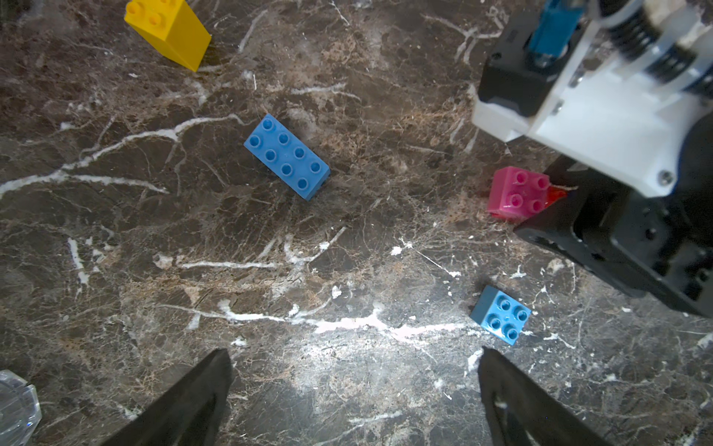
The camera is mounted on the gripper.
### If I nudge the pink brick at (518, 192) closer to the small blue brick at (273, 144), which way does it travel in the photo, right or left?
Left.

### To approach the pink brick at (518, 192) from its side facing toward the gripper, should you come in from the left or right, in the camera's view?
Left.

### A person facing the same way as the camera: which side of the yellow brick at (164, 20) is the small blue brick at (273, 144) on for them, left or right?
Right.

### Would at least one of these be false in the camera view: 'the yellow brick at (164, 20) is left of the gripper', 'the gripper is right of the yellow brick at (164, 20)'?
No.

